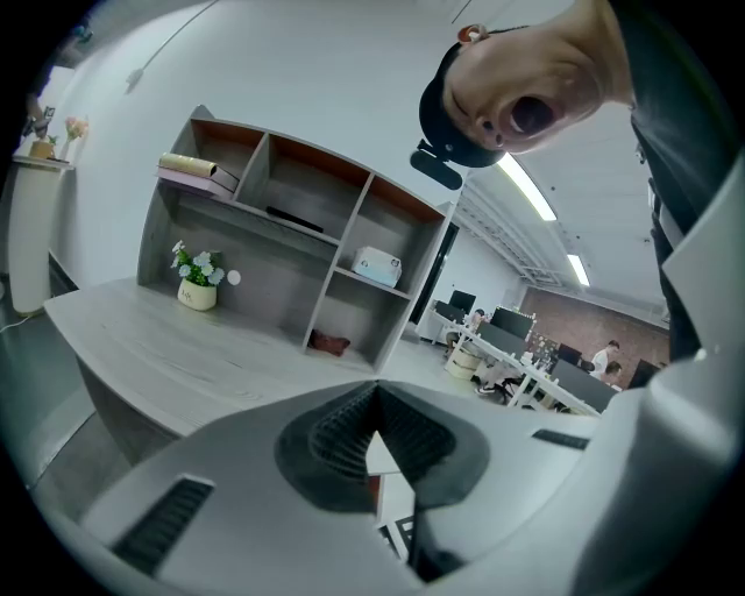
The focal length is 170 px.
the white box overall length (inches): 6
the white box span across (inches): 4
camera range to the white box (inches): 20
